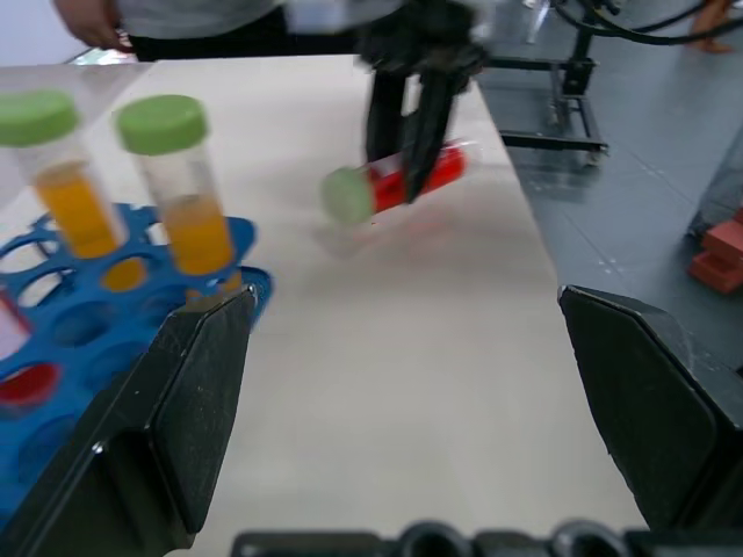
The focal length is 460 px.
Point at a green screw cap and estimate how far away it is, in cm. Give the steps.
Pixel: (350, 202)
Edge pixels: (340, 168), (354, 222)
Size in the image = sqrt((354 - 340)**2 + (222 - 168)**2) = 56 px
Real size ~ 3.3 cm
Distance = focal length * real size / size in the image = 460 * 3.3 / 56 = 27.1 cm
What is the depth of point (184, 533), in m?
0.068
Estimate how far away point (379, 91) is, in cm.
27.1
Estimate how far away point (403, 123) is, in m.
0.283
